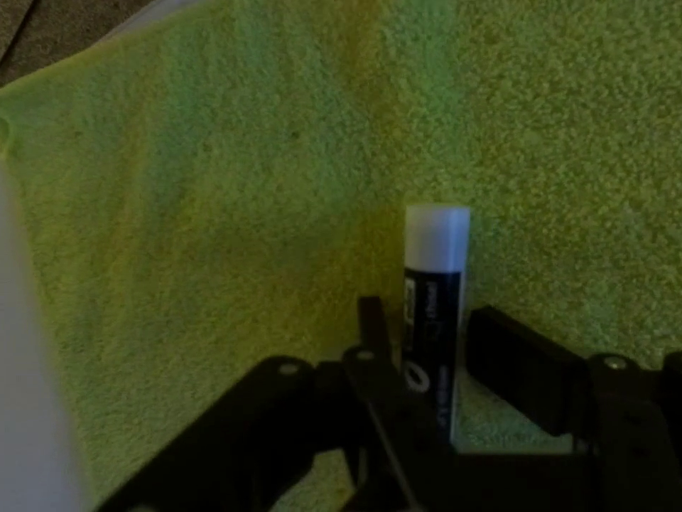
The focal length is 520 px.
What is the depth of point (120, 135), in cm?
19.8
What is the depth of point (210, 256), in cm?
19.2
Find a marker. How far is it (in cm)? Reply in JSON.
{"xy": [436, 284], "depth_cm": 15.0}
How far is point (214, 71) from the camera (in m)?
0.18
